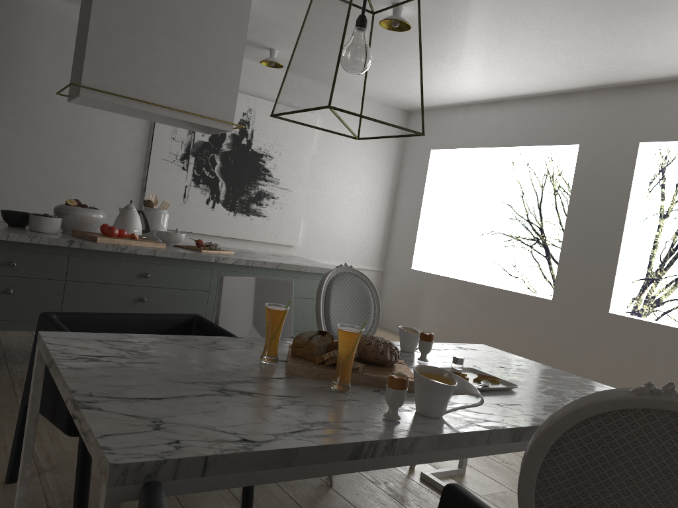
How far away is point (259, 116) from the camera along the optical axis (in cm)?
545

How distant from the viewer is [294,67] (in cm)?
159

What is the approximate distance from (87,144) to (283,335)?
3.13m

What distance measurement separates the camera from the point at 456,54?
168 inches

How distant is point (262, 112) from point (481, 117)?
6.76 ft

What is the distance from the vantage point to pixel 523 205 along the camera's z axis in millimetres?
5554

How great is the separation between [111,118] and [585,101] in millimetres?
3814

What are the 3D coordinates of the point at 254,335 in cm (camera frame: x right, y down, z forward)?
(-34, 33, 238)

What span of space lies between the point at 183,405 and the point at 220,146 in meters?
4.34

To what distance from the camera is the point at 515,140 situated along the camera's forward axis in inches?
205

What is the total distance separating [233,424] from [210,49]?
116 inches

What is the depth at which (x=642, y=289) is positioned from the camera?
14.9ft

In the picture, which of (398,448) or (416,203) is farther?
(416,203)

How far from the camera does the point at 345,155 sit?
6067 millimetres

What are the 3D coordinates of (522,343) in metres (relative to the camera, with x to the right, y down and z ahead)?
(1.53, 0.75, 4.91)

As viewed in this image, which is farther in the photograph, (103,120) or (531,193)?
(531,193)

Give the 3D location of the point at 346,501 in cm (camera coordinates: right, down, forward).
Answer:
(3, 91, 216)

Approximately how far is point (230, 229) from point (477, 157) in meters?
2.65

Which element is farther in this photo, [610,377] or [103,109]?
[610,377]

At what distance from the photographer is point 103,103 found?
11.9 ft

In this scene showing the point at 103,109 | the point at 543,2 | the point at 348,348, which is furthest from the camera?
the point at 103,109

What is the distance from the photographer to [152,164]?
4971 millimetres

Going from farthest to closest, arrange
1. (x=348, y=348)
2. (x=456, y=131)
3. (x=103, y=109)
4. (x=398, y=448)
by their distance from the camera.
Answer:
(x=456, y=131)
(x=103, y=109)
(x=348, y=348)
(x=398, y=448)
